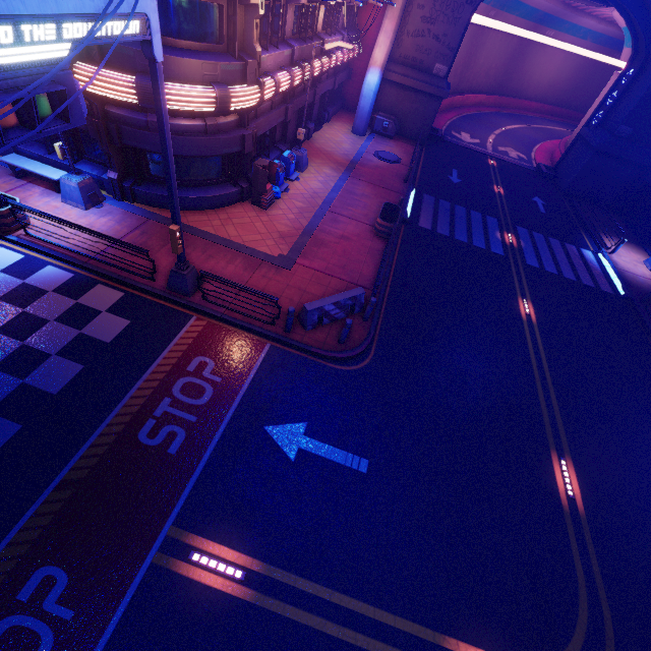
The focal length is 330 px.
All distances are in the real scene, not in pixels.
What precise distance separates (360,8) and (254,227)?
23583mm

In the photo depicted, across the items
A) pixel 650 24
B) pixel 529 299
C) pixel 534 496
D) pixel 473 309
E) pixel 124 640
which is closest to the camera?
pixel 124 640

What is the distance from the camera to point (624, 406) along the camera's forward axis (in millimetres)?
12188

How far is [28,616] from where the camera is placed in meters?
5.62

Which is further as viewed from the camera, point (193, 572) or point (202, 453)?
point (202, 453)

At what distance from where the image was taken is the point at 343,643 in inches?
246

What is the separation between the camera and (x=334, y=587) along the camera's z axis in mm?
6781

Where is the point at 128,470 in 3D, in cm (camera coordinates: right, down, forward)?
(-447, 329, 739)

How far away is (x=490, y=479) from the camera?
911 centimetres

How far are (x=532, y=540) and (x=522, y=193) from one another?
2549 cm

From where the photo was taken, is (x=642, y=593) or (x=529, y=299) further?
(x=529, y=299)

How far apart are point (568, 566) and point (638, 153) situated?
30.6 metres

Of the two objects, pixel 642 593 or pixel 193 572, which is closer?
pixel 193 572

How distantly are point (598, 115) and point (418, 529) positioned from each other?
35.9 metres

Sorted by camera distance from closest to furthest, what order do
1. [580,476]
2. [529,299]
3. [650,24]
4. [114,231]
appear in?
[580,476] → [114,231] → [529,299] → [650,24]

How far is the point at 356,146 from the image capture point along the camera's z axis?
2392cm

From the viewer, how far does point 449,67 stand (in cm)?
2453

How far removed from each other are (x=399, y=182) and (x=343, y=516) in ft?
65.1

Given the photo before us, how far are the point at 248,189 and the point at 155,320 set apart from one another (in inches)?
330

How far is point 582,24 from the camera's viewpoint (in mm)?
43000

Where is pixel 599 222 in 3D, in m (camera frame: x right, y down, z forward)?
(20.53, -7.73, 24.38)

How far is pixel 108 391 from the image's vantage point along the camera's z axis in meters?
8.48

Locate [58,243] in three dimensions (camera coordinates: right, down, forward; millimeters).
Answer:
(-9145, -2805, 11148)
